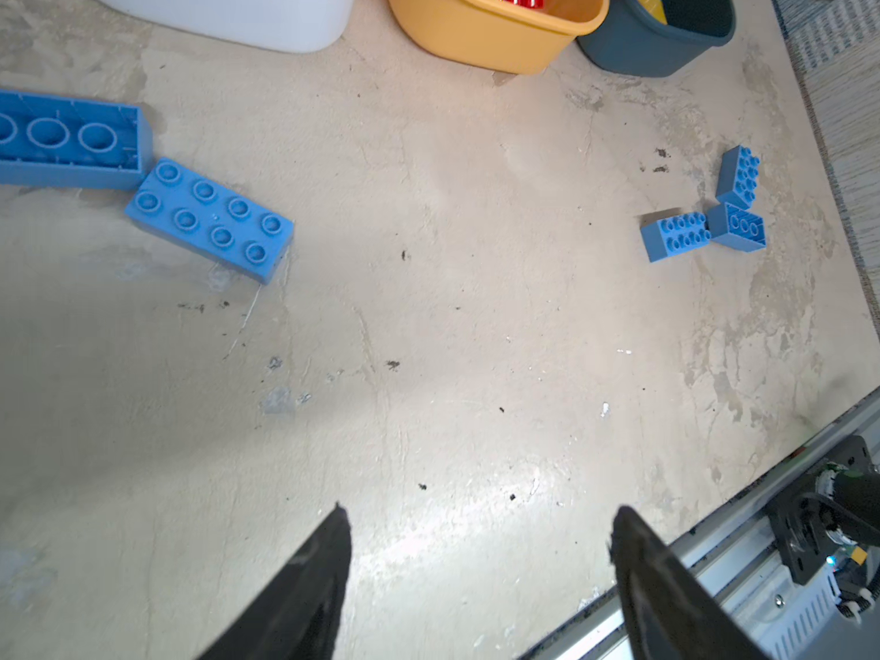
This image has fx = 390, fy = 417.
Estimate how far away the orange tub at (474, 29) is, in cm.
27.3
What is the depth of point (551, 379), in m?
0.283
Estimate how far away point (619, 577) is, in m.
0.091
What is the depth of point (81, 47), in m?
0.196
